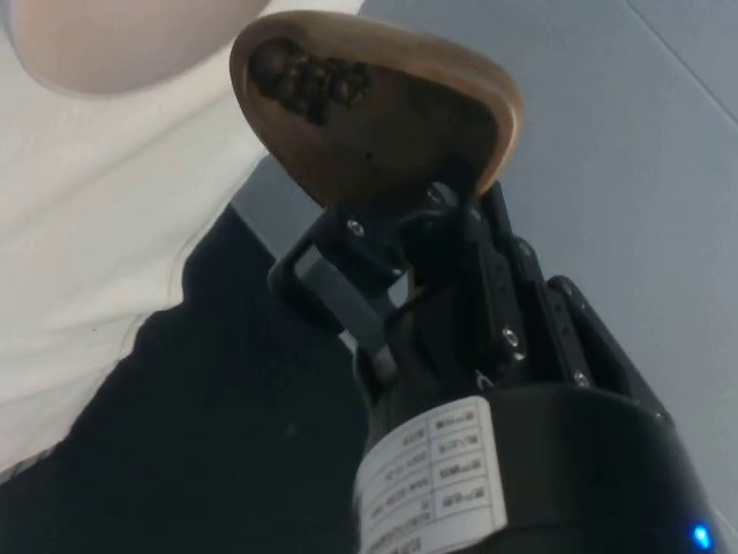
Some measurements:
### What's the depth to the spot at pixel (211,536)?
~104.3 cm.

### which is deeper the spot at pixel (663,391) or the spot at pixel (53,181)
The spot at pixel (663,391).

### depth of the spot at pixel (0,139)
~33.2 cm.

